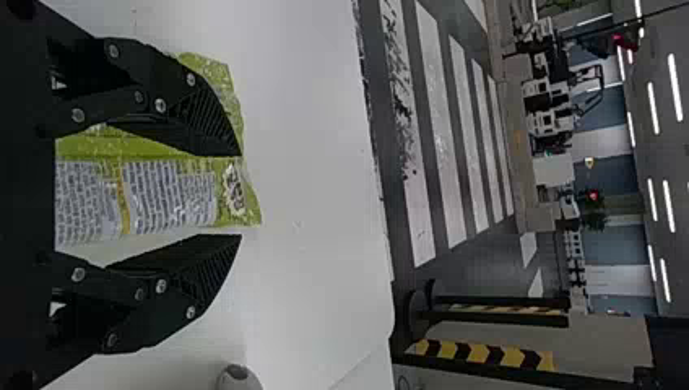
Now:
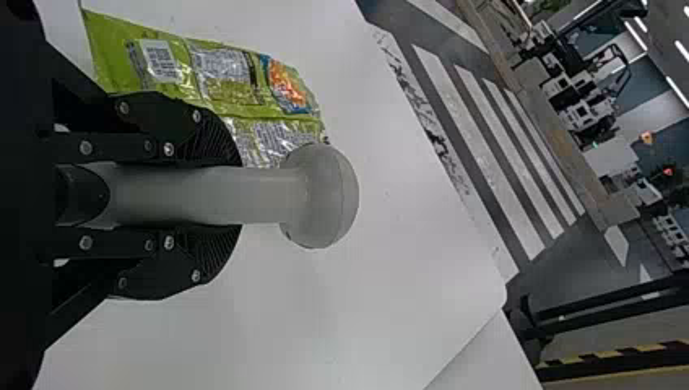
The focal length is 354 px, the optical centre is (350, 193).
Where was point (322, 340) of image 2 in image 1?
out of view
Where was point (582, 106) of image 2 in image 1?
[549, 115]
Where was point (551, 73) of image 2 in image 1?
[535, 74]
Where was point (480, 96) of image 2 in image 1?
[462, 76]
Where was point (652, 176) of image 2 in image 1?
[579, 195]
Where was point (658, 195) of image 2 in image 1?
[577, 213]
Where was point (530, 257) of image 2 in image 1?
[450, 245]
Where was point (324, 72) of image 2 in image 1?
[271, 64]
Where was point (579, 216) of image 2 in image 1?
[506, 217]
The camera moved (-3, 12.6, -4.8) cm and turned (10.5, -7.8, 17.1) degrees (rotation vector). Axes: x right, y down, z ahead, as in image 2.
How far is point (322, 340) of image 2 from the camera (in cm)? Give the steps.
Match in image 1: out of view, so can't triangulate
Depth by eye ≈ 30.7 cm
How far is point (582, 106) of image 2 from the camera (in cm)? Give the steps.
Match in image 1: (549, 115)
Lens distortion: small
With the camera's turn undone = (549, 115) rotated by (-10.5, 7.8, -17.1) degrees = (583, 112)
Parallax in y = 112 − 106 = 6 px, too small to triangulate
Depth by eye ≈ 772.9 cm
